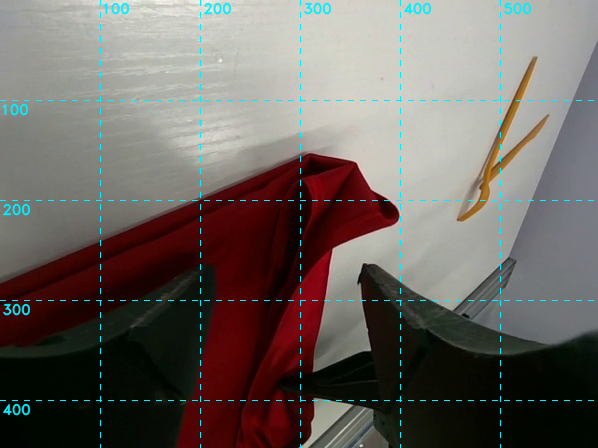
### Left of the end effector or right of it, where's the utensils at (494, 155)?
To center on the utensils at (494, 155), the arm must translate right.

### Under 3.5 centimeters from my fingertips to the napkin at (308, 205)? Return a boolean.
false

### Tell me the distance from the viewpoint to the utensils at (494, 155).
From where the picture was taken, the utensils at (494, 155) is about 38.4 centimeters away.

